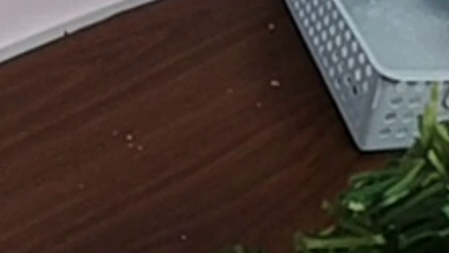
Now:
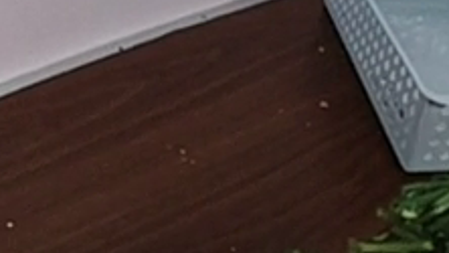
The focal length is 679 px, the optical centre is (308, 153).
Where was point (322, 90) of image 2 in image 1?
[273, 68]
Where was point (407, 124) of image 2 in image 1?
[361, 101]
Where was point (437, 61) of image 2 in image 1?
[392, 35]
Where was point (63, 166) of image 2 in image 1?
[8, 158]
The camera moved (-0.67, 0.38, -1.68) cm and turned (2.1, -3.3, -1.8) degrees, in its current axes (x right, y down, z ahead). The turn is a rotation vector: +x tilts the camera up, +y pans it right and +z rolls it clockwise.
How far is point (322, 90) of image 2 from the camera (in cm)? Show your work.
Same point in image 1: (273, 68)
Lens distortion: small
Corrected for the turn = (273, 68) rotated by (-2.1, 3.3, 1.8) degrees = (314, 93)
Disparity in x = 314 - 322 = -8 px, too small to triangulate
Depth by eye ≈ 60.1 cm
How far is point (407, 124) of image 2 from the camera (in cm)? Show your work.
Same point in image 1: (361, 101)
Lens distortion: small
Corrected for the turn = (361, 101) rotated by (-2.1, 3.3, 1.8) degrees = (402, 128)
Disparity in x = 402 - 407 = -5 px, too small to triangulate
Depth by eye ≈ 51.3 cm
